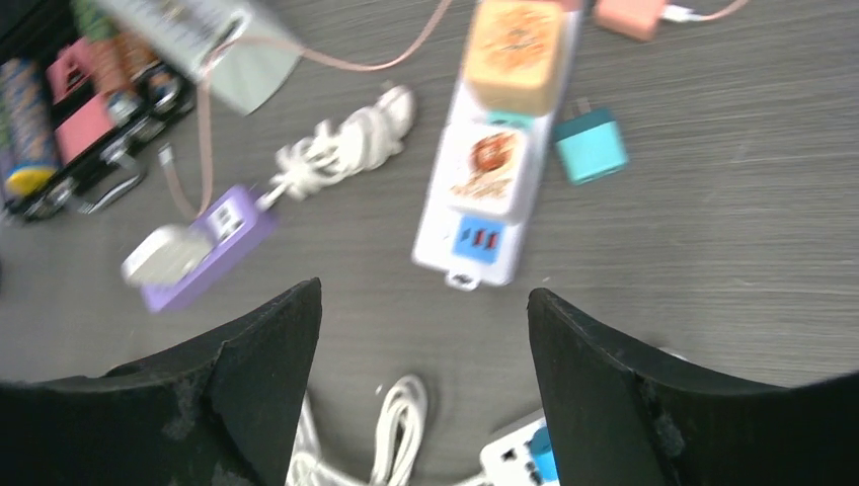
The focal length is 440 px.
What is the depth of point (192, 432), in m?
0.070
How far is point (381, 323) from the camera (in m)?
0.389
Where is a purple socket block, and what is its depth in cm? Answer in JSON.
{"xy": [174, 298], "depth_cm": 43.8}
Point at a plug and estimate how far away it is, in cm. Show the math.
Position in the image: (589, 142)
Edge pixels: (579, 116), (601, 177)
Size in pixels = √((601 - 579)² + (177 - 116)²) = 65 px
Physical size ≈ 4.8 cm
Depth = focal length · physical size / size in pixels = 440 · 4.8 / 65 = 32.5 cm
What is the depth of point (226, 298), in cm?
45.0
